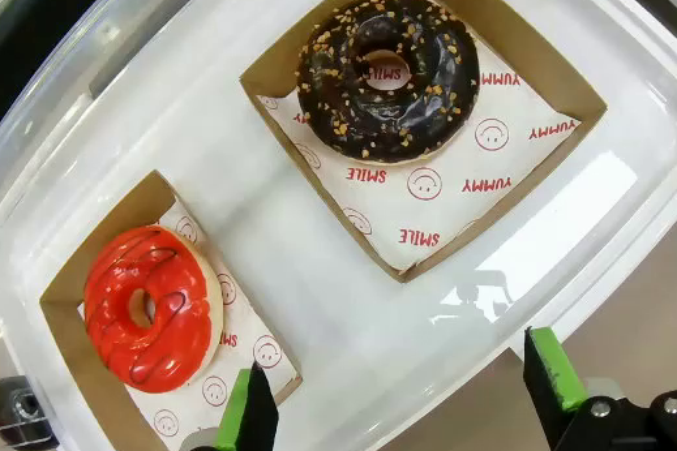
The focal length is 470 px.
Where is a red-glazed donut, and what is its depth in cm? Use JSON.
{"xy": [155, 359], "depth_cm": 23.1}
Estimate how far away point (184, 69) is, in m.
0.289
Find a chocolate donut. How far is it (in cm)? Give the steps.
Pixel: (402, 124)
Edge pixels: (298, 77), (478, 77)
Size in pixels = 478 - 298 = 180 px
Real size: about 8.9 cm
Distance from the camera = focal length * real size / size in pixels = 470 * 8.9 / 180 = 23.2 cm
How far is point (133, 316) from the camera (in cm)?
24.6
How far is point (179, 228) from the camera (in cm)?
26.3
